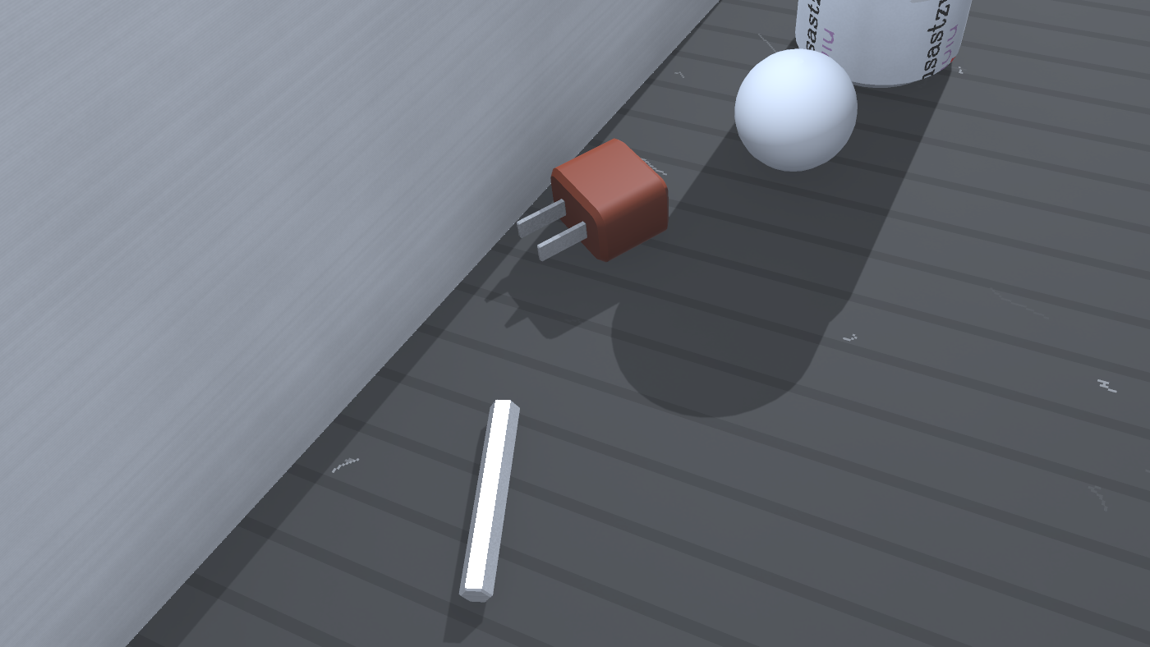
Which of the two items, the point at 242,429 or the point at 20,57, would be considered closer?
the point at 20,57

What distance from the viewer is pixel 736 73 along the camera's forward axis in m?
0.379

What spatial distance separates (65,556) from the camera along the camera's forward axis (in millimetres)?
227

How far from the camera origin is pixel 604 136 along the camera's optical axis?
14.30 inches

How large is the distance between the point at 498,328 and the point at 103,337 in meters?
0.125

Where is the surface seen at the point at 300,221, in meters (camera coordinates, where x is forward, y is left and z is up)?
(0.249, 0.068, 0.025)

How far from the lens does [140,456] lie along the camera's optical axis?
0.235m

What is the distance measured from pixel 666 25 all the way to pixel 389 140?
0.153m

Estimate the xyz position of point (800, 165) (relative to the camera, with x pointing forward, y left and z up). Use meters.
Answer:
(0.327, -0.074, 0.052)

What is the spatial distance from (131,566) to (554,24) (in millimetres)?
196

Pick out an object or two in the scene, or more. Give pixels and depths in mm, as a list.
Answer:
- ball (796, 110): 314 mm

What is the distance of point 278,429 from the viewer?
0.275 m

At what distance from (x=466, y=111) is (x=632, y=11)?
0.093m

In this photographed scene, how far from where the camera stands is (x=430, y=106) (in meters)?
0.275

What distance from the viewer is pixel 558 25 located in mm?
314

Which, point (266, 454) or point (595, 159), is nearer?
point (266, 454)

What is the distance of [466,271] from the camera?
32.5 centimetres
